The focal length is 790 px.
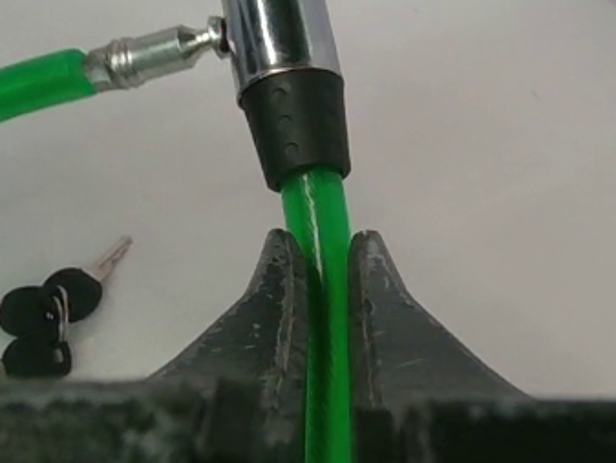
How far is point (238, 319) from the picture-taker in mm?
102

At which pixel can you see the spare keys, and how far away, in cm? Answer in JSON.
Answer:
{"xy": [37, 304], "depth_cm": 31.2}

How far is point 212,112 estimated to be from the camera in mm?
423

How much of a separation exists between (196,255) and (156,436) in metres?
0.32

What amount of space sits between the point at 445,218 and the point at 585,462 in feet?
1.23

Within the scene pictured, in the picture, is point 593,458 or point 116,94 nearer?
point 593,458

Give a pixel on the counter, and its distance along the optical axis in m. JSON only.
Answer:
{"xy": [576, 174], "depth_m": 0.450}

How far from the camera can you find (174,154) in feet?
1.30

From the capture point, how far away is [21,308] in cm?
31.1

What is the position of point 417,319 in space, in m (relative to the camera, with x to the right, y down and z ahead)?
(0.014, 0.011, 0.101)

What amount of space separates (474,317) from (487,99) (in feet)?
0.58

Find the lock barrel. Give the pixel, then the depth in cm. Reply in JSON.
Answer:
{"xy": [275, 10], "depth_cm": 14.8}

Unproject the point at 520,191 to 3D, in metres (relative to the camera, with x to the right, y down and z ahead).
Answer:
(0.117, -0.022, 0.430)

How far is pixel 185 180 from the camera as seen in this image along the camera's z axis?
38.5 cm

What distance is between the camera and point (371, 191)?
40.6 centimetres

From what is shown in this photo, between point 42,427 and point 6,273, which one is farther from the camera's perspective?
point 6,273

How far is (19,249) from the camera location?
0.34 m

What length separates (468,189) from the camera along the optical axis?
422 mm

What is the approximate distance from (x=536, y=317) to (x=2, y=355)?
0.755 feet

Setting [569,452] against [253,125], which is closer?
[569,452]
